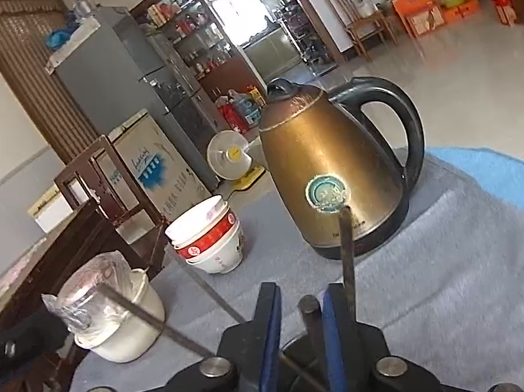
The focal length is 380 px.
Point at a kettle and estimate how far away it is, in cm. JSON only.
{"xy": [327, 153], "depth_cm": 44.7}
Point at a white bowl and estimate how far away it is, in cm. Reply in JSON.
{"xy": [223, 257], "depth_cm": 61.0}
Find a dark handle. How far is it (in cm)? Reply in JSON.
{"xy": [354, 94], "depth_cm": 45.7}
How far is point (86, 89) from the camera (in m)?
2.683
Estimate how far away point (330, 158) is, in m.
0.448
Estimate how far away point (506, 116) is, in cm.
166.0
